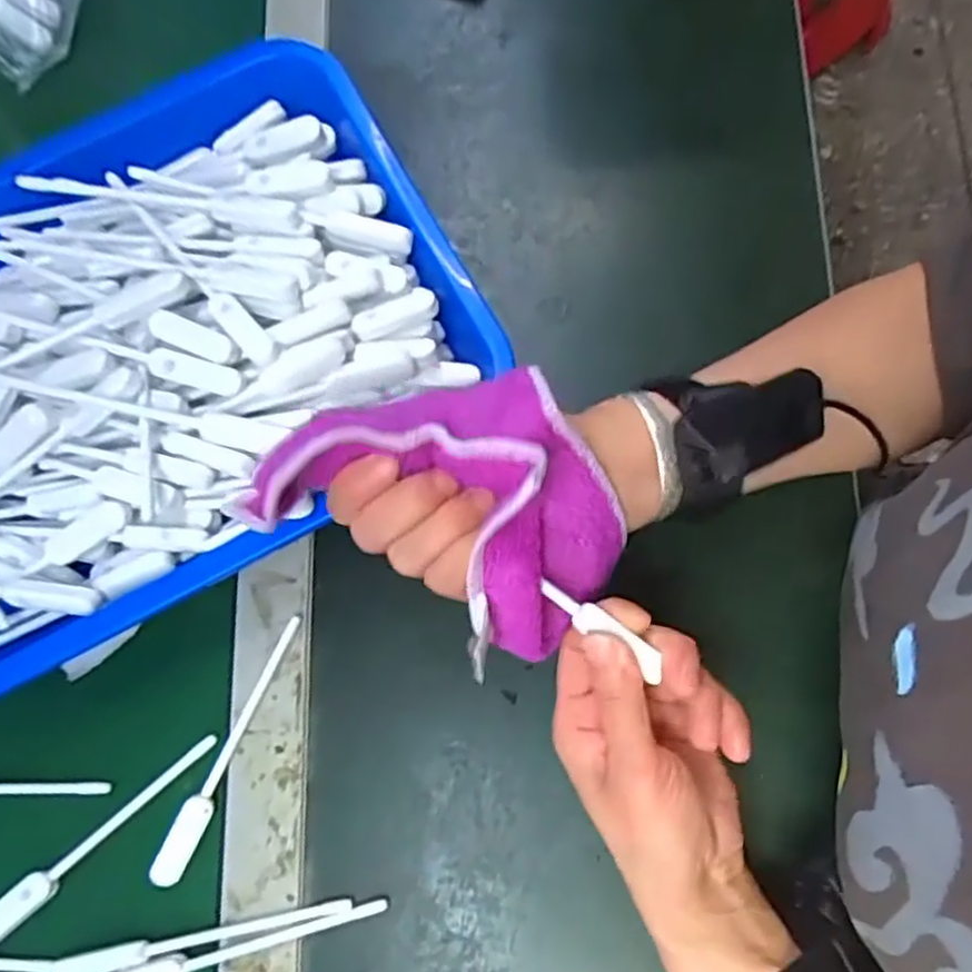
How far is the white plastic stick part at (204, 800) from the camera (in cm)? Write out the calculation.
Edges: (294, 615), (158, 888)
Actual size ≈ 15.7 cm
Apparent size = sqrt((294 - 158)^2 + (888 - 615)^2) = 305 px
Focal length ≈ 740 px
Distance = focal length * actual size / apparent size = 740 * 15.7 / 305 = 38.1 cm
